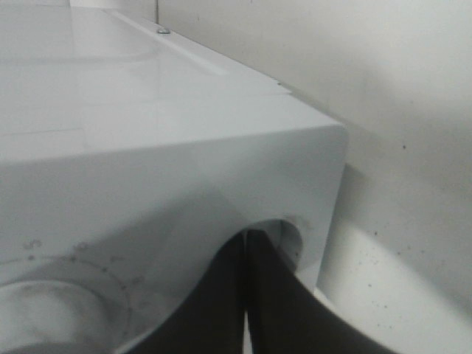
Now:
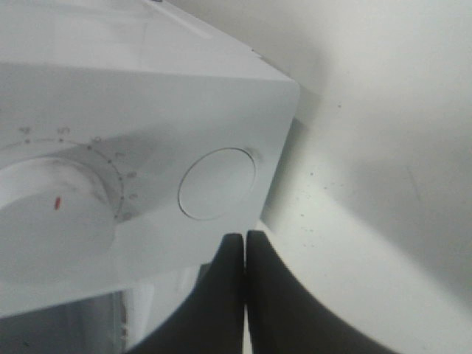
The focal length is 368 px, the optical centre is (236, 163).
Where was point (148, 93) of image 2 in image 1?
[144, 175]
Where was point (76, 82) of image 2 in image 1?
[39, 180]
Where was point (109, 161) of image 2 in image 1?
[103, 270]
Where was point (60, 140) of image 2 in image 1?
[30, 258]
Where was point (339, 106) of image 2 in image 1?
[404, 146]
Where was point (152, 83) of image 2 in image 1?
[147, 162]
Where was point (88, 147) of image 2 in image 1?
[72, 259]
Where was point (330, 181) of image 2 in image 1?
[404, 245]
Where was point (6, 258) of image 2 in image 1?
out of view
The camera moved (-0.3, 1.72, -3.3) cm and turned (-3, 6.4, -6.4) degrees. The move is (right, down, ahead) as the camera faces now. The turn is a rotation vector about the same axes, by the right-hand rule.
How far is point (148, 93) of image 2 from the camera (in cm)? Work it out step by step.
In image 1: (144, 175)
Lens distortion: small
With the camera's turn undone = (144, 175) rotated by (3, -6.4, 6.4) degrees = (99, 143)
Shift in y = 143 - 93 = 50 px
Pixels from centre = 143 - 163 = -20 px
Depth = (focal length × move down - pixels from centre × move ahead) / shift = (368 × 1.72 - (-20) × (-3.3)) / 50 = (632.96 - 66) / 50 = 566.96 / 50 = 11.3 cm
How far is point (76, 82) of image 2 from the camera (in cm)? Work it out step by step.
In image 1: (39, 180)
Lens distortion: small
With the camera's turn undone = (39, 180) rotated by (3, -6.4, 6.4) degrees = (-17, 135)
Shift in x = -17 - 76 = -93 px
Pixels from centre = -17 - 236 = -253 px
Depth = (focal length × move right - pixels from centre × move ahead) / shift = (368 × (-0.3) - (-253) × (-3.3)) / (-93) = (-110.4 - 834.9) / (-93) = -945.3 / (-93) = 10.2 cm
